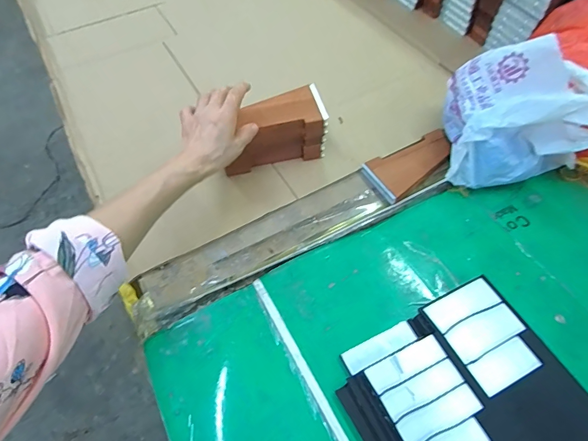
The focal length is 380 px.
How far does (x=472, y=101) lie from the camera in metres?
0.53

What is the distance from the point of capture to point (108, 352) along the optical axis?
111.5 centimetres

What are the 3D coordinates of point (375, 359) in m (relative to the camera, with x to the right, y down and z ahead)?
(0.091, 0.155, 0.417)

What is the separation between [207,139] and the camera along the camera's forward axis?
0.44 metres

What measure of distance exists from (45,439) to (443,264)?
3.684ft

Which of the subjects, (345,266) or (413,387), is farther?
(345,266)

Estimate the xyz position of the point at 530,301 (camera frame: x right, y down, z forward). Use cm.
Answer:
(28.8, 9.9, 45.8)

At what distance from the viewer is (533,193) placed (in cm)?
56.1

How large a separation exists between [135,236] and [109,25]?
26.77 inches

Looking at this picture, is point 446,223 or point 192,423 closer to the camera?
point 192,423

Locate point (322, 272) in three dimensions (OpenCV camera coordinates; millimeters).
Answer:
(37, 68, 492)

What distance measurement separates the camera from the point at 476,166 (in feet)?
1.73

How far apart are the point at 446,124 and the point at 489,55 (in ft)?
0.34

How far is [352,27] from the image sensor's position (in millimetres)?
825

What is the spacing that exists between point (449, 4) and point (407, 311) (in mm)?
653

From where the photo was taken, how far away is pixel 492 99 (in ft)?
1.70

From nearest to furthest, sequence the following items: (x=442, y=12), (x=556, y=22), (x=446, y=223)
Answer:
(x=446, y=223) → (x=556, y=22) → (x=442, y=12)

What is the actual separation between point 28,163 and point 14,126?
0.39m

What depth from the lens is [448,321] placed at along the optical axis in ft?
1.42

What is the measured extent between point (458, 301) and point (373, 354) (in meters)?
0.12

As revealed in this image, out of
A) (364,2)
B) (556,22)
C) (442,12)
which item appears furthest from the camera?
(364,2)

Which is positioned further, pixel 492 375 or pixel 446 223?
pixel 446 223

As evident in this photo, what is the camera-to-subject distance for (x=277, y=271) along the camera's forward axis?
49.6cm
